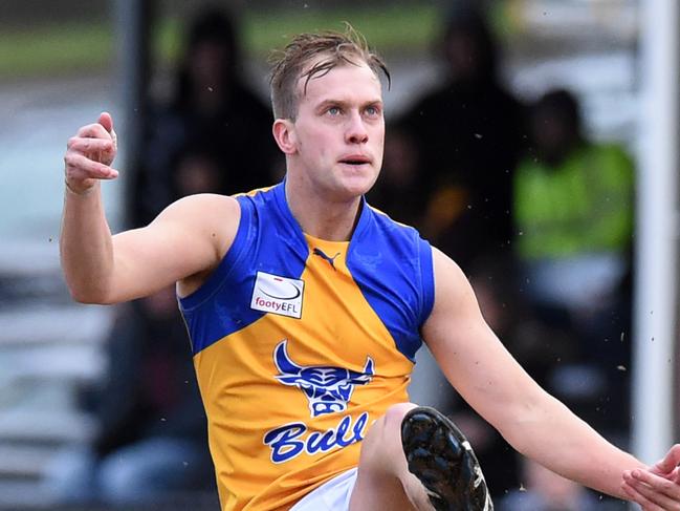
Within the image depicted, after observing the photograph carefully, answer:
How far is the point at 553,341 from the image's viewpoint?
16.9m

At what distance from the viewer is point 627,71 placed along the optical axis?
694 inches

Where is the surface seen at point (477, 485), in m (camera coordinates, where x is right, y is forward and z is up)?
(0.36, 8.38, -0.60)

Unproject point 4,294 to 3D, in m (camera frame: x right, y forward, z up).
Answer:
(-2.21, 21.30, -0.26)

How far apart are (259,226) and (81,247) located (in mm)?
1207

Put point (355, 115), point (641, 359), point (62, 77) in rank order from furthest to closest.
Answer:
1. point (62, 77)
2. point (641, 359)
3. point (355, 115)

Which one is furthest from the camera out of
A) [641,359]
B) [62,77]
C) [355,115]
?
[62,77]

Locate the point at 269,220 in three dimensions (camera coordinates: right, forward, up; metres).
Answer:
(-0.21, 9.54, 0.10)

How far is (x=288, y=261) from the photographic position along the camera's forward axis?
9469 mm

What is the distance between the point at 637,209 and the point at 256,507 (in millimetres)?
7605

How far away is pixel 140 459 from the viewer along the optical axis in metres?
17.9

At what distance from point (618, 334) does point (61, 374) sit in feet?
13.9

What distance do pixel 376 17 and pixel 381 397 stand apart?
9488 mm

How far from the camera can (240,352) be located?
9.41 meters

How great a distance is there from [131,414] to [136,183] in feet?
4.23

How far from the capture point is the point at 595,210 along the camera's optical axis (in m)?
17.2

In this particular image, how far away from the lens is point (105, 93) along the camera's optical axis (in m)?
22.0

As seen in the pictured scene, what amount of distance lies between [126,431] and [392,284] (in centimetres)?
858

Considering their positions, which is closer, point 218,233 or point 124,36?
point 218,233

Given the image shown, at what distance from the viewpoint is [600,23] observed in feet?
59.3

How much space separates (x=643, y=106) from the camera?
16.4 meters

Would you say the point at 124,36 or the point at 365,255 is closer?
the point at 365,255
